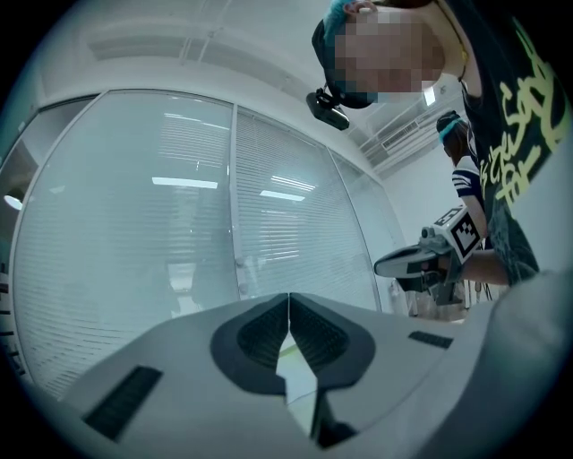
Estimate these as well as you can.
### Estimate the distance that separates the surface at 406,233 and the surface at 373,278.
around 259.8 cm

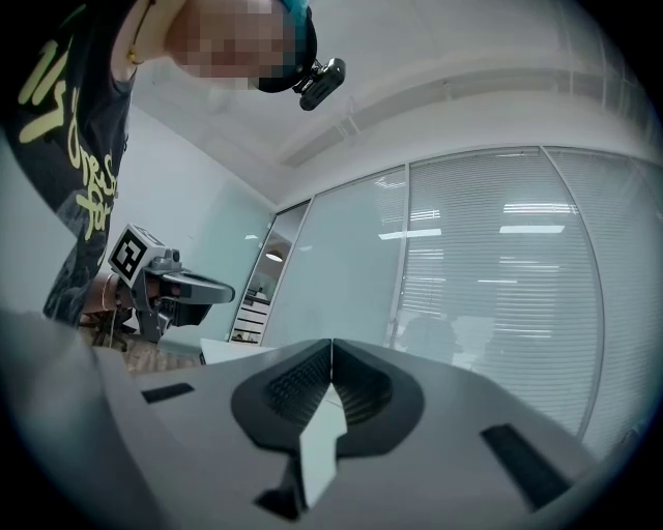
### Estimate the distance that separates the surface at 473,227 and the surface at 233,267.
around 223.0 cm

